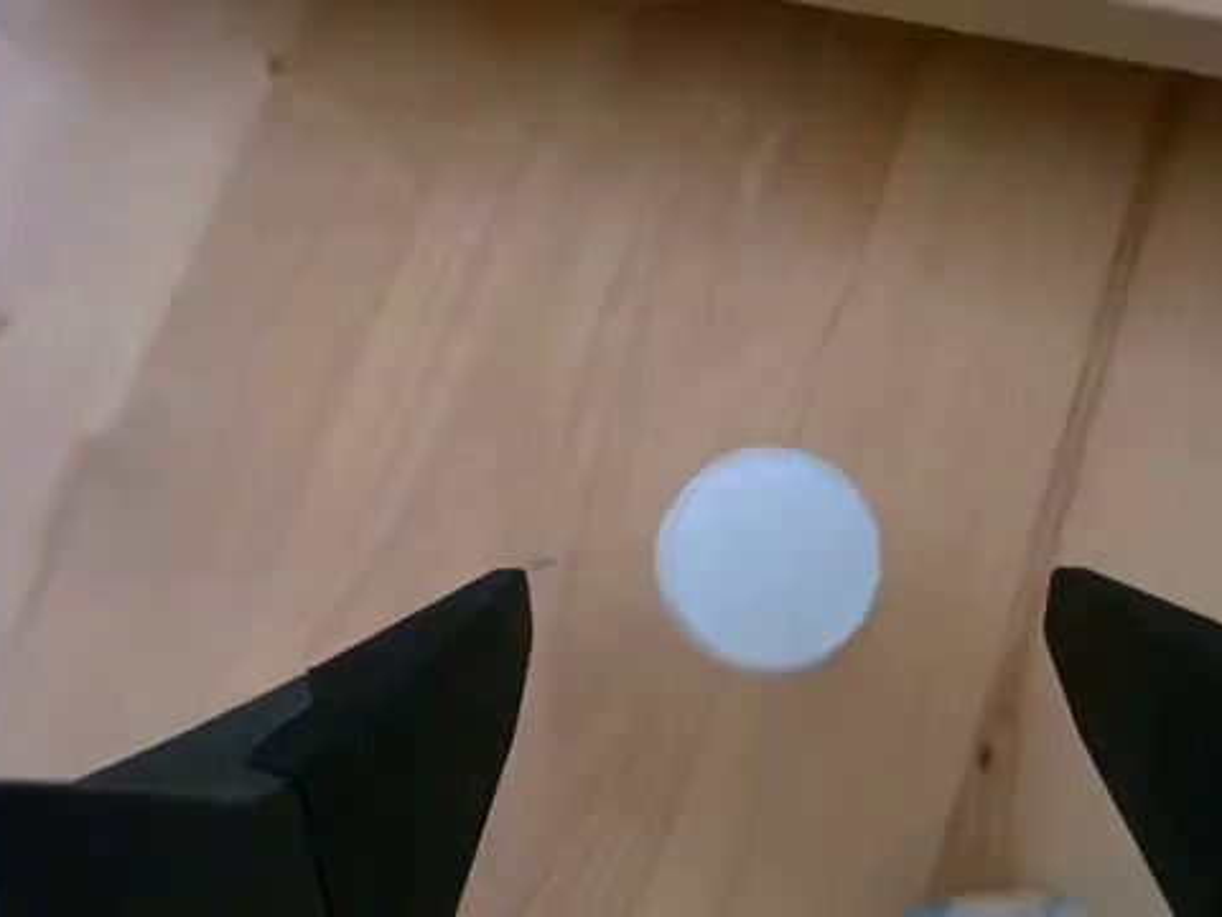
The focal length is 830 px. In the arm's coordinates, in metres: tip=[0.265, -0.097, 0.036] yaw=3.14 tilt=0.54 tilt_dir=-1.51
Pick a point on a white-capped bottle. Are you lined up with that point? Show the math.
White-capped bottle: pixel (767, 559)
Spot straight below the gripper: (782, 609)
Gap right in the picture ≈ -0.002 m
Gap up in the picture ≈ 0.006 m
Picture right, in the arm's axes = (cos(yaw), sin(yaw)) = (cos(3.14), sin(3.14)) = (-1.000, 0.002)
Picture up, in the arm's axes = (-sin(yaw), cos(yaw)) = (-0.002, -1.000)
Move = gap right × picture right + gap up × picture up = -0.002 × (-1.000, 0.002) + 0.006 × (-0.002, -1.000) = (0.002, -0.006) m
New position = tip + move = (0.265, -0.097) + (0.002, -0.006) = (0.267, -0.103) m
Length of the move = √(0.002² + (-0.006)²) = 0.006 m
Lined up (within 0.02 m)? 0.006 < 0.02, so yes
